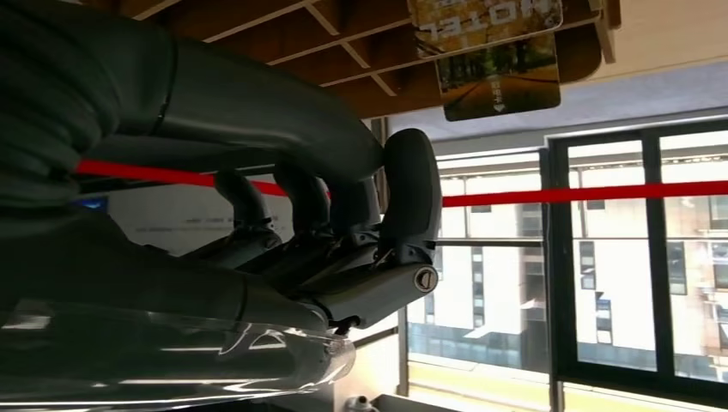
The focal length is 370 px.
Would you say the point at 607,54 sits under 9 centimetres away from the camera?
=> no
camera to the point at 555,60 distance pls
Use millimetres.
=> 201 millimetres
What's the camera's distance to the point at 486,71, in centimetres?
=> 21.6 centimetres
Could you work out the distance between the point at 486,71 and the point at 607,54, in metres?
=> 0.060 metres
